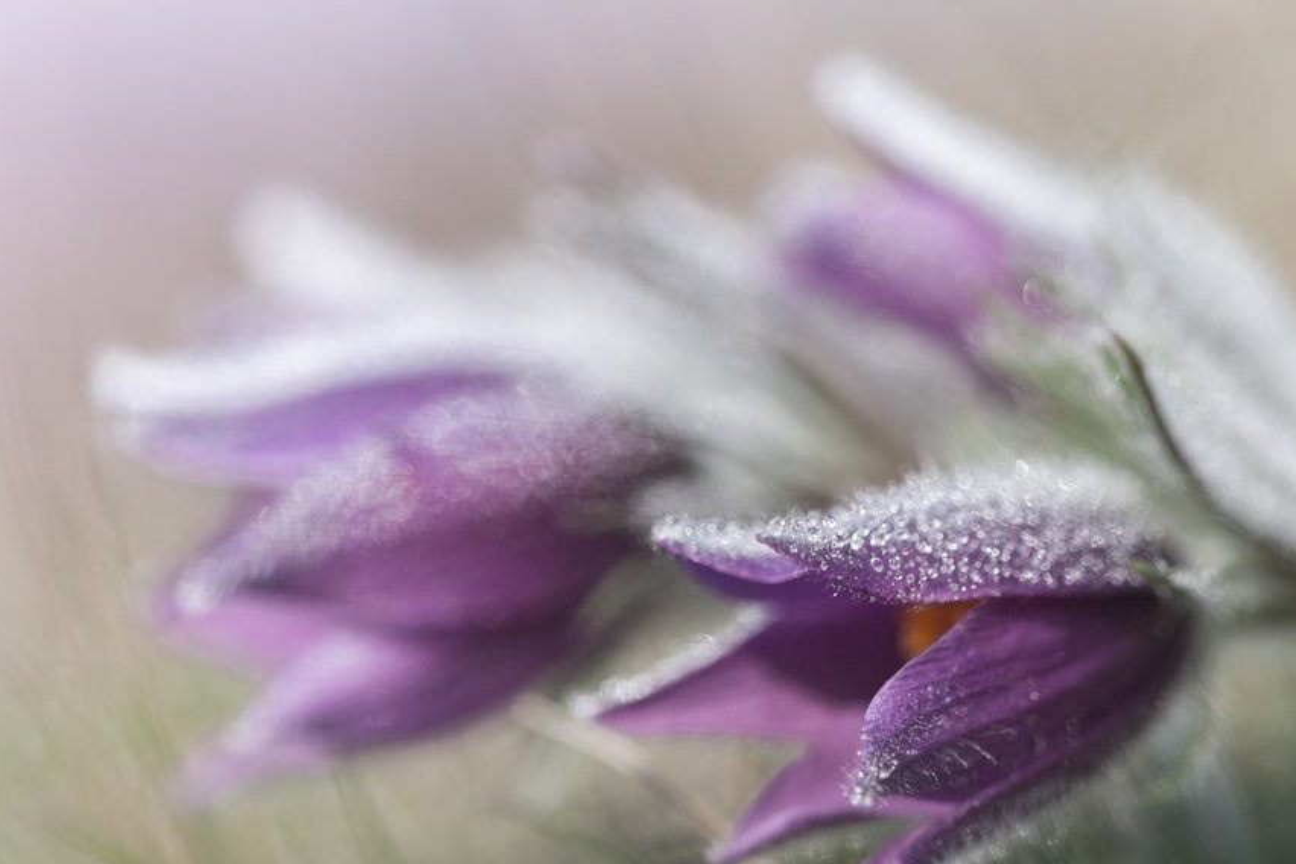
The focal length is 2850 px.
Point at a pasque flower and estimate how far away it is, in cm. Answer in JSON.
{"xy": [378, 514], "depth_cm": 21.1}
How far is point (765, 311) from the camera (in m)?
0.238
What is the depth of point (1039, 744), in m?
0.189
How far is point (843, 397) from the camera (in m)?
0.239
